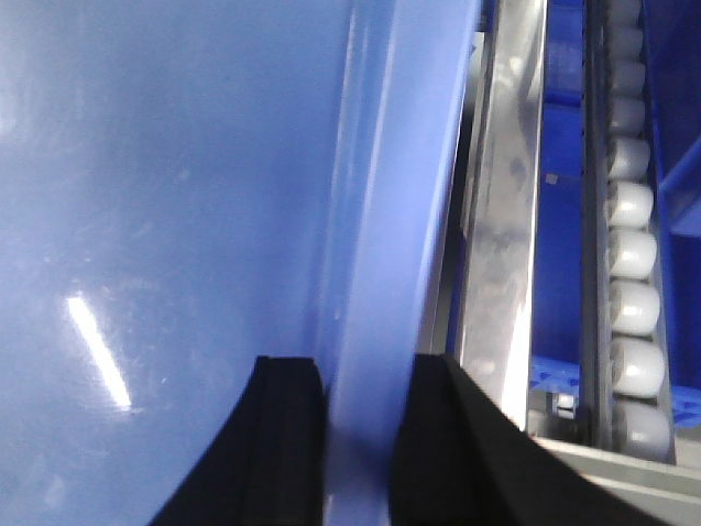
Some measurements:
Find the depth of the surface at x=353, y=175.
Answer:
Roughly 167 millimeters
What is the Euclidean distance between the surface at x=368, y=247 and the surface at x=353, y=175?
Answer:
Roughly 68 millimeters
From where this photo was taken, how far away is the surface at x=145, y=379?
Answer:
Roughly 174 millimeters
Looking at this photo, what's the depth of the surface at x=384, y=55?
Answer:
Roughly 104 millimeters
